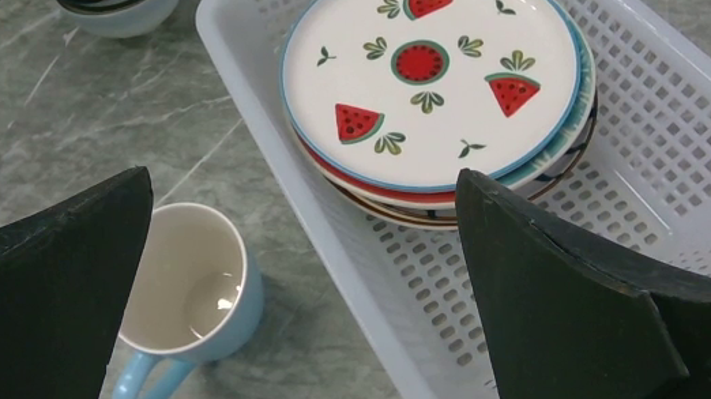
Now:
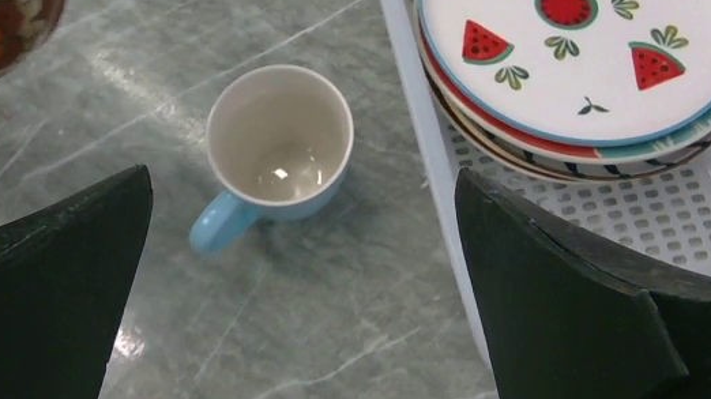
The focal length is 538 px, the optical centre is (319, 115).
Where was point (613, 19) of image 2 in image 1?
[465, 61]
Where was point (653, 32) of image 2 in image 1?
[502, 61]
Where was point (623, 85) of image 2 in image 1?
[491, 117]
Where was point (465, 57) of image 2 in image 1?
[342, 140]
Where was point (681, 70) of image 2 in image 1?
[537, 86]
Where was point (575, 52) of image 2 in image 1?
[440, 102]
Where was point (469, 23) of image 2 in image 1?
[338, 107]
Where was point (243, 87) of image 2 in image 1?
hidden
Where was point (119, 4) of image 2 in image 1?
[18, 193]
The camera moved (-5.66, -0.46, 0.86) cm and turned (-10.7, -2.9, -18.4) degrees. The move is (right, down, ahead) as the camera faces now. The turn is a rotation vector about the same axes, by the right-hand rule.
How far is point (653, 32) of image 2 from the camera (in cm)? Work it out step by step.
In image 1: (502, 61)
Lens distortion: small
Without the rotation = (502, 61) rotated by (10.7, 2.9, 18.4) degrees = (562, 25)
Disparity in x = 562 - 653 = -91 px
Pixels from centre = 562 - 319 = 243 px
Depth = (focal length × move right - pixels from centre × move ahead) / disparity = (538 × (-5.66) - 243 × 0.86) / (-91) = (-3045.08 - 208.98) / (-91) = -3254.06 / (-91) = 35.8 cm
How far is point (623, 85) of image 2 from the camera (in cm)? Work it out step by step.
In image 1: (491, 117)
Lens distortion: small
Without the rotation = (491, 117) rotated by (10.7, 2.9, 18.4) degrees = (529, 77)
Disparity in x = 529 - 623 = -94 px
Pixels from centre = 529 - 319 = 210 px
Depth = (focal length × move right - pixels from centre × move ahead) / disparity = (538 × (-5.66) - 210 × 0.86) / (-94) = (-3045.08 - 180.6) / (-94) = -3225.68 / (-94) = 34.3 cm
